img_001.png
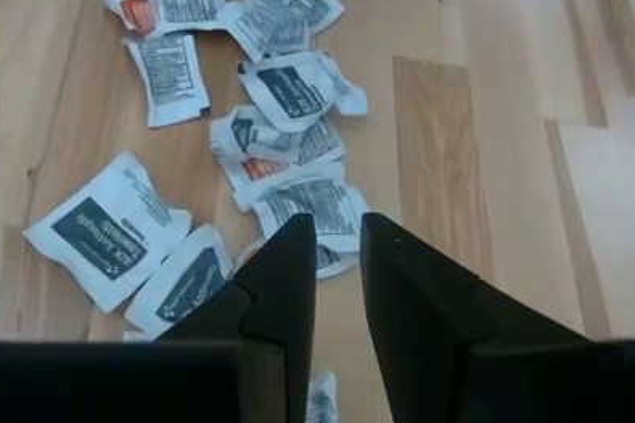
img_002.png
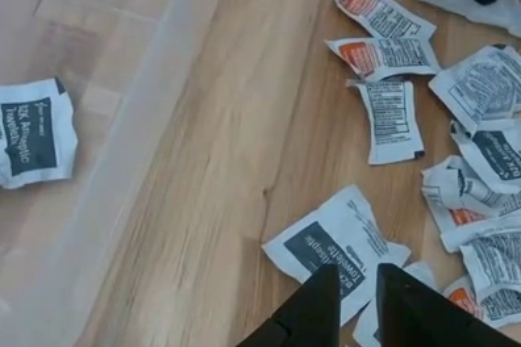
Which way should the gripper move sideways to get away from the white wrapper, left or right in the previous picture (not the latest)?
Right
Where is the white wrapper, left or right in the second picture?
Left
